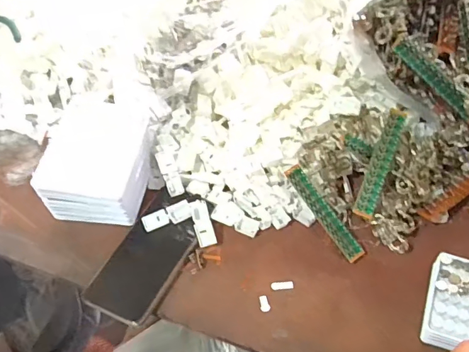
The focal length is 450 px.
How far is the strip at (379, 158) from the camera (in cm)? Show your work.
Edges: (397, 111), (362, 219)
True size ≈ 12.6 cm
Size in the image = √((397 − 362)² + (219 − 111)²) = 114 px
Depth = focal length × true size / size in the image = 450 × 12.6 / 114 = 49.7 cm
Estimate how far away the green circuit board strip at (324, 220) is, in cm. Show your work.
Edges: (289, 169), (359, 260)
True size ≈ 12.9 cm
Size in the image = √((359 − 289)² + (260 − 169)²) = 115 px
Depth = focal length × true size / size in the image = 450 × 12.9 / 115 = 50.5 cm
